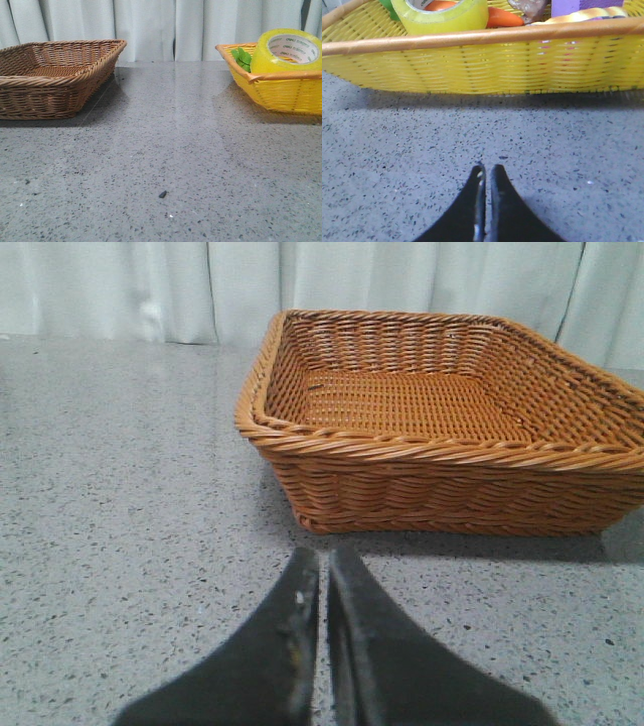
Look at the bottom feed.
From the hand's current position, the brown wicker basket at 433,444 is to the right.
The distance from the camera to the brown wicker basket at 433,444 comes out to 0.216 metres.
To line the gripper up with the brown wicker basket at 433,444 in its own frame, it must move 0.004 metres up.
